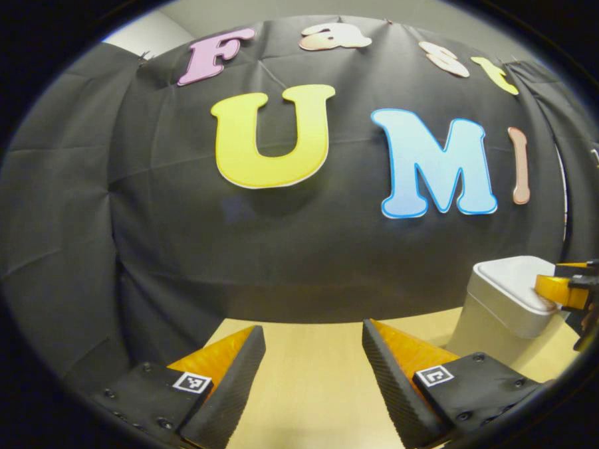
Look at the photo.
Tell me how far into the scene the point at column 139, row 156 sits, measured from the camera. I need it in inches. 22.2 inches
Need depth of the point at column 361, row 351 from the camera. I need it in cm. 43.8 centimeters
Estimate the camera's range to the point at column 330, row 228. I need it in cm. 51.7 centimeters
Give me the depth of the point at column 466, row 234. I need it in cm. 46.4 centimeters
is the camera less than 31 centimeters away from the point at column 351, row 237 no
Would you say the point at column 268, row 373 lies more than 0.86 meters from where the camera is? no
